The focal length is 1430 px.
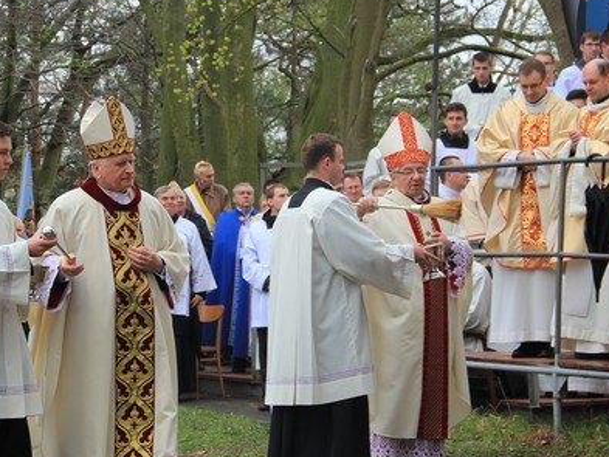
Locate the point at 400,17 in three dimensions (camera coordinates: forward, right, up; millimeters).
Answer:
(27528, 1837, 4038)

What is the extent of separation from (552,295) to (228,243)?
15.6ft

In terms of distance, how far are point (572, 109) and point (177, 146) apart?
460 inches

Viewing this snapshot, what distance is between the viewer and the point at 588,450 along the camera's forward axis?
9.86 metres

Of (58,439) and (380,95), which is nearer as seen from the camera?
(58,439)

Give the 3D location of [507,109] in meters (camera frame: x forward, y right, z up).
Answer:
(11.35, 1.60, 0.94)

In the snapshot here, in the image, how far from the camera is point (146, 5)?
919 inches

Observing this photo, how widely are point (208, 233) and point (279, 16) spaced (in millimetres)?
9964

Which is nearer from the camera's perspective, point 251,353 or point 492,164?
point 492,164

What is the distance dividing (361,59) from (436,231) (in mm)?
10106

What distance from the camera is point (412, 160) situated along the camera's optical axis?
9.62 m

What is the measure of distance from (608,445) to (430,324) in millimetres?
1539

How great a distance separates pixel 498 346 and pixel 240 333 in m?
3.92

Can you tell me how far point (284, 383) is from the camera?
28.1 feet

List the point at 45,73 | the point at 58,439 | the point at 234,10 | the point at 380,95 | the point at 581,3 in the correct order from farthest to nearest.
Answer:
the point at 380,95, the point at 45,73, the point at 234,10, the point at 581,3, the point at 58,439

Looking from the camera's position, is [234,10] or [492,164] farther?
[234,10]

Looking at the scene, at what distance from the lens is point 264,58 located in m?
30.3

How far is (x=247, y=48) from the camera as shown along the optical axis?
2104cm

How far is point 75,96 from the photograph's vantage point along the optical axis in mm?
26781

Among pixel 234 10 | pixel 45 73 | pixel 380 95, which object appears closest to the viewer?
pixel 234 10

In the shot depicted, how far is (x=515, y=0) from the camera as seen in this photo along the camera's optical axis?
27.7 m

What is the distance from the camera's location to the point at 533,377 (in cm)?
1095

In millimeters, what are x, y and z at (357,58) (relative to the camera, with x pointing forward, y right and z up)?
(19645, 720, 2334)
